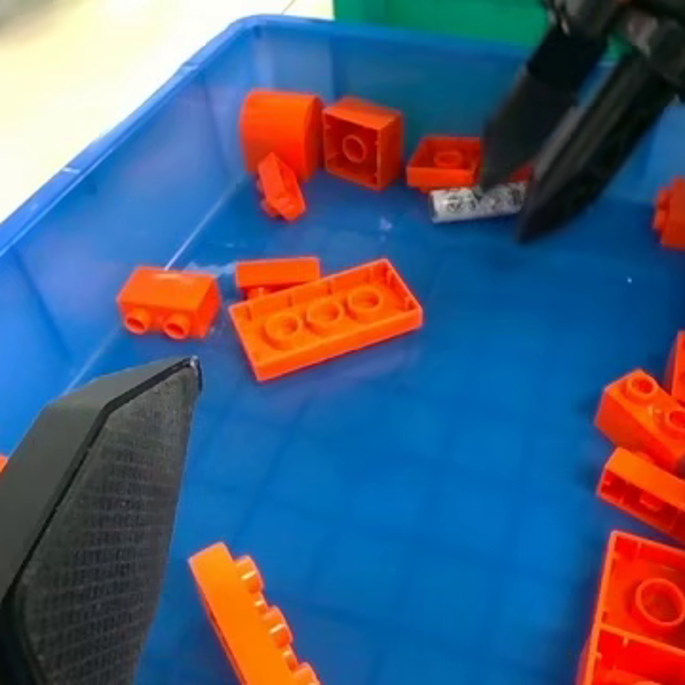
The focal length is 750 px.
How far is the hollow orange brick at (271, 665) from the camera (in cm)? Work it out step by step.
Real size ≈ 1.3 cm
Opposite edges: (242, 682), (293, 654)
Size in pixels = √((293 − 242)² + (682 − 654)²) = 58 px
Depth = focal length × real size ÷ size in pixels = 750 × 1.3 ÷ 58 = 16.8 cm
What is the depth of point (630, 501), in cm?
21.2
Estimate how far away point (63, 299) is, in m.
0.240
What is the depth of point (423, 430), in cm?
23.9
